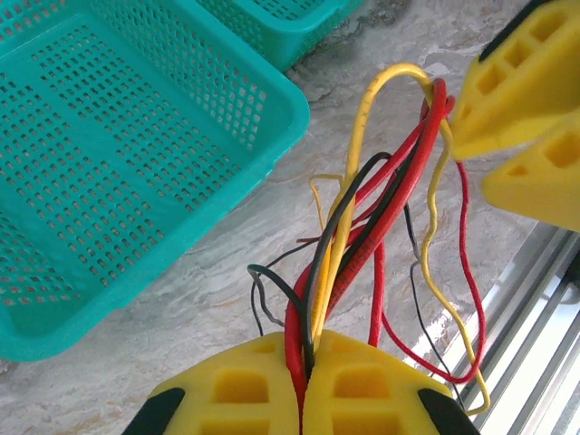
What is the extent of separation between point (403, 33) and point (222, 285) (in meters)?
0.38

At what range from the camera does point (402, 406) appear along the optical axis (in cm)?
5.8

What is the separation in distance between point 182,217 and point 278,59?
191 millimetres

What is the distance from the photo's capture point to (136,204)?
0.34 metres

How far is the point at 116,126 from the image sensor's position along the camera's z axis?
360 millimetres

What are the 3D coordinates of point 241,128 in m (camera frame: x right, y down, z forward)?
(-0.051, -0.086, 0.341)

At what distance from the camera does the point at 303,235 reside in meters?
0.35

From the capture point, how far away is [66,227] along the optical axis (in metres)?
0.32

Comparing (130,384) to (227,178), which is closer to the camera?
(130,384)

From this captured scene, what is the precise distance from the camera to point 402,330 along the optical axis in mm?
333

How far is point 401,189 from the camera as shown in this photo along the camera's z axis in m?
0.08

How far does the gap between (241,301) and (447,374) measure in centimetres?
19.8

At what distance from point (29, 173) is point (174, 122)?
14.4cm

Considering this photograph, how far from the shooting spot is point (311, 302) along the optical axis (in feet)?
0.24

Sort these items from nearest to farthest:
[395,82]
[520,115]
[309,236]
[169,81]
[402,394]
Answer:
[402,394], [520,115], [309,236], [169,81], [395,82]

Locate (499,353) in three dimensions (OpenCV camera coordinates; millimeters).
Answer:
(196, 130, 336)

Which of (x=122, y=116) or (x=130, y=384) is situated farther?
(x=122, y=116)
